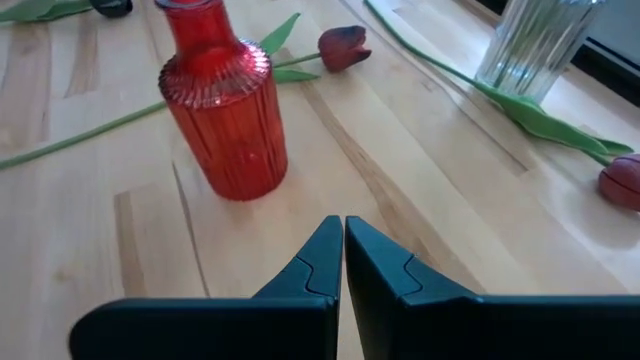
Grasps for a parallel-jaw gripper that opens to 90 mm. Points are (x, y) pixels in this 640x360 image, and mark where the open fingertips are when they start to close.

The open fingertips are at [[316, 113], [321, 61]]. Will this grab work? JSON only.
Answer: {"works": false, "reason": "finger_hits_object"}

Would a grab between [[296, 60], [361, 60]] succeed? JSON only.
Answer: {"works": false, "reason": "finger_hits_object"}

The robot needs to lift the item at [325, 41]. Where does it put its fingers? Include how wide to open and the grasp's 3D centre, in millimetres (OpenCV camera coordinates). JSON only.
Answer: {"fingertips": [[302, 61], [386, 60]], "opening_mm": 76, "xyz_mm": [24, -105, 294]}

